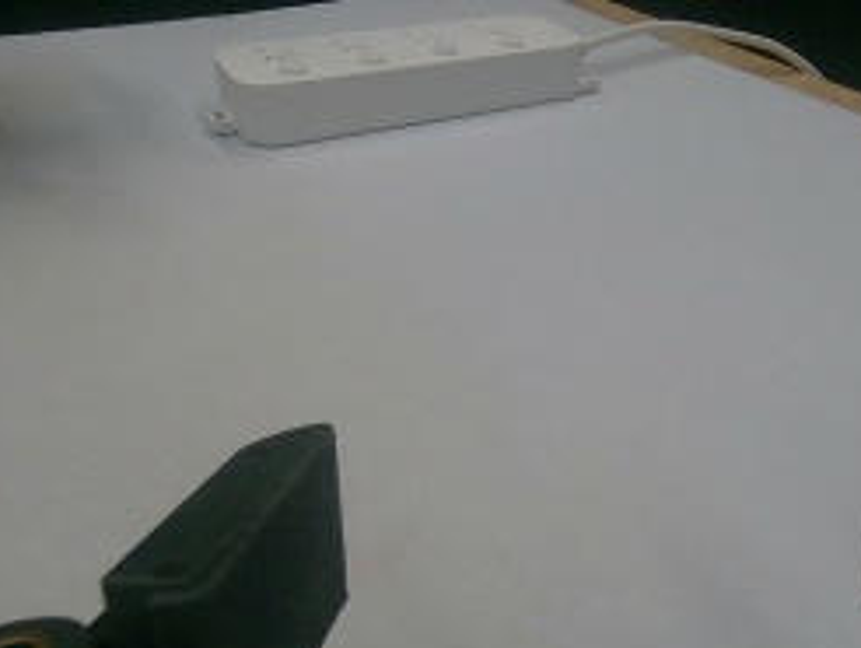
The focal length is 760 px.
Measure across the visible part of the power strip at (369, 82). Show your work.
Actual span ≈ 20.2 cm
Edge pixels: (222, 99), (581, 59)
Span in pixels = sqrt((581 - 222)^2 + (99 - 59)^2) = 361 px
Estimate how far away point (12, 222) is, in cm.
31.5
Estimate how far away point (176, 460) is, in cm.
22.1
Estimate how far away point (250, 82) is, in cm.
36.6
